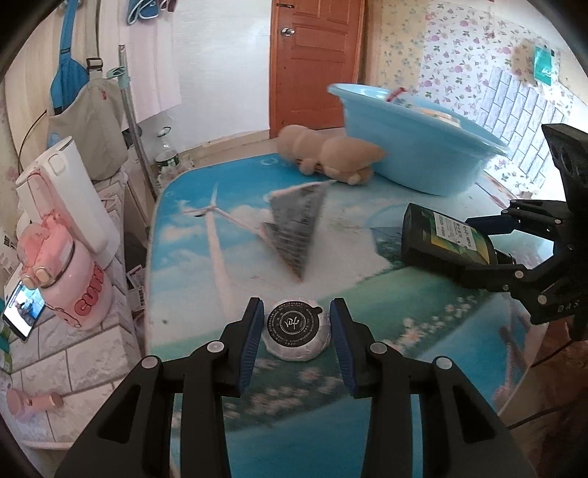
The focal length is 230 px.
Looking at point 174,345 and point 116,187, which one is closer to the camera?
point 174,345

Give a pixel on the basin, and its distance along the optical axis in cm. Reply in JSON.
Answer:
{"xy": [411, 146], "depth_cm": 17.3}

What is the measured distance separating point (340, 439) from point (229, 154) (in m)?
1.504

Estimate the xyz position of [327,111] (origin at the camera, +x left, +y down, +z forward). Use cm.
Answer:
(-26.8, -109.8, 158.2)

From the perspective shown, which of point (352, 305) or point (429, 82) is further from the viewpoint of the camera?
point (429, 82)

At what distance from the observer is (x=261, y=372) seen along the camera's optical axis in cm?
10.1

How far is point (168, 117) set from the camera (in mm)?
1013

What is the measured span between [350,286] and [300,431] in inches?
3.55

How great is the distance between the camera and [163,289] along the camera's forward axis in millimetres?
131

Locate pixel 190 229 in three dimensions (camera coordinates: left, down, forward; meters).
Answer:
(0.085, -0.014, 0.171)

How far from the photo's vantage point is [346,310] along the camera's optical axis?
0.328 ft

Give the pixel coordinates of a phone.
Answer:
[24, 313]

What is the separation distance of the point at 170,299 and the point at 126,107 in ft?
1.472

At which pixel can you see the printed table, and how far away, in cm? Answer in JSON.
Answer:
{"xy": [206, 294], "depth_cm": 13.1}

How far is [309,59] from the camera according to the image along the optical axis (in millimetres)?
1180

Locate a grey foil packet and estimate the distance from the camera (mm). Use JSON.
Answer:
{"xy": [296, 331], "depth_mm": 109}

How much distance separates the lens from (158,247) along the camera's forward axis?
15.7 centimetres

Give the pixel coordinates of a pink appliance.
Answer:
[70, 287]

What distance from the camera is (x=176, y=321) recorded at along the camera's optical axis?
0.117 meters

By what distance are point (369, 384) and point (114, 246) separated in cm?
39.5

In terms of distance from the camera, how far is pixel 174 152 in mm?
1113

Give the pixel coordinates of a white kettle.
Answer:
(70,191)

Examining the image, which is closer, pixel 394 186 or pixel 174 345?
pixel 174 345
